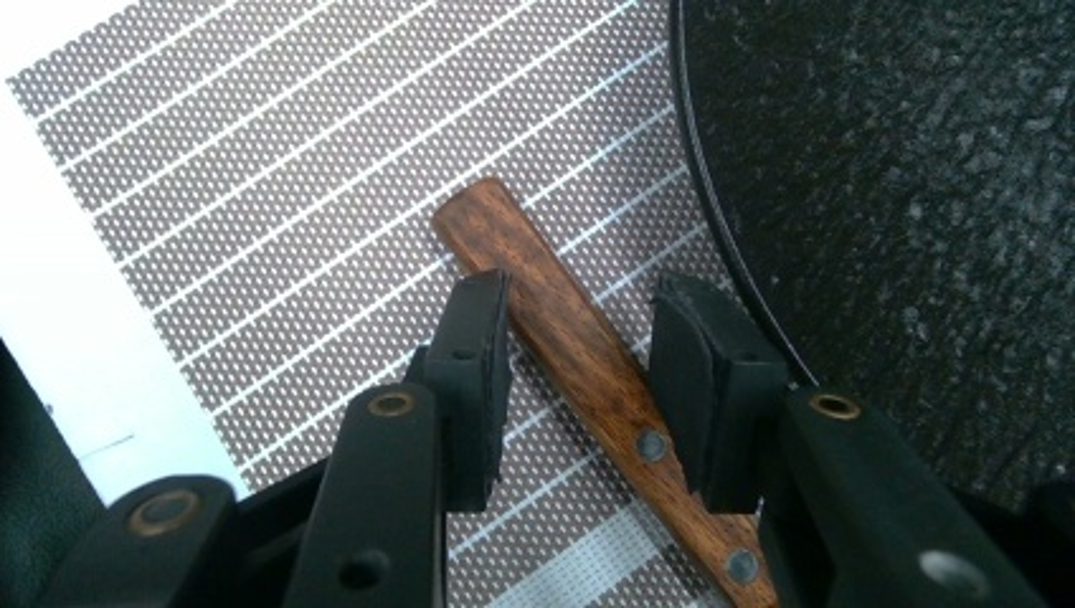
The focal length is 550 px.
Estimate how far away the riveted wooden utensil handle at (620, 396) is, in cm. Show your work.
Real size ≈ 1.3 cm
Edges: (583, 425), (642, 380)
Apparent size = √((642 - 583)² + (425 - 380)²) = 74 px
Distance from the camera = focal length · real size / apparent size = 550 · 1.3 / 74 = 9.7 cm
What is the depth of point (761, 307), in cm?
9.3
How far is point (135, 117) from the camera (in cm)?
12.0
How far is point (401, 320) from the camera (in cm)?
11.7
